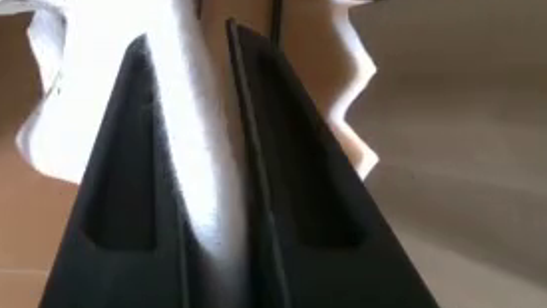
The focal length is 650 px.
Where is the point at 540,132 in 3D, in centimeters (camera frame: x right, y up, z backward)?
(33.1, 3.2, -89.0)

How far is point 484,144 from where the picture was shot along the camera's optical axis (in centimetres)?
99.5

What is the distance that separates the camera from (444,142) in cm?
109.4

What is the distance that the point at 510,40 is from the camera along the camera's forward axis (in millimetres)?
930

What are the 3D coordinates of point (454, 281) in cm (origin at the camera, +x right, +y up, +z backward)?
(27.1, -19.2, -109.0)

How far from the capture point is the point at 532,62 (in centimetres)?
89.1

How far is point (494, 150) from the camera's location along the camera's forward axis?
97.7cm

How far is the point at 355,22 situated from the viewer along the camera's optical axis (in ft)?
4.184

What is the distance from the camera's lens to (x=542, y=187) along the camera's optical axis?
89.2 centimetres

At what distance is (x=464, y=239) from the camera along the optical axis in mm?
1062

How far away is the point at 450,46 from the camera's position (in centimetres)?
106.1

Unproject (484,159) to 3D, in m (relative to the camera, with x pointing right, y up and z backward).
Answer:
(0.295, -0.004, -0.998)
